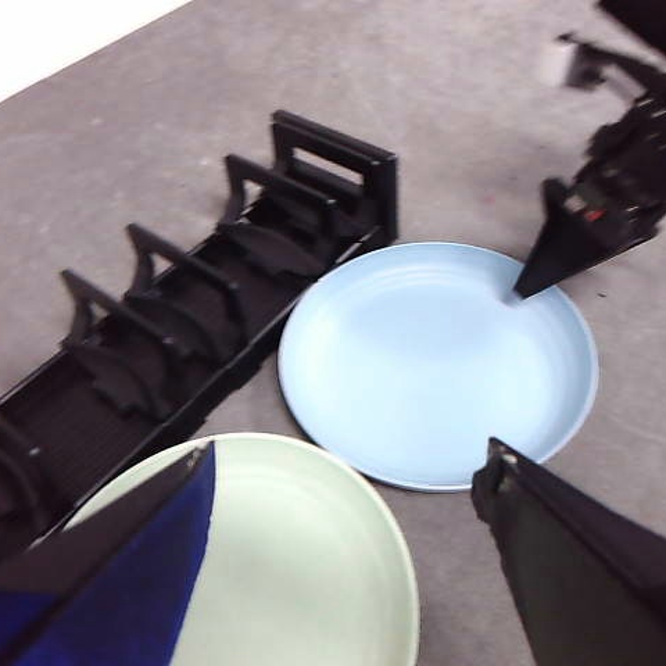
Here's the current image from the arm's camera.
Operator: Please report the distance between the lens and the blue plate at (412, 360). Reply in plain English.
Robot: The distance between the lens and the blue plate is 43.2 centimeters.
Operator: Sideways move to line up with the blue plate, please. Reply in plain English.
Robot: In the left-right direction, the blue plate is displaced from the claw by 4.3 centimeters right.
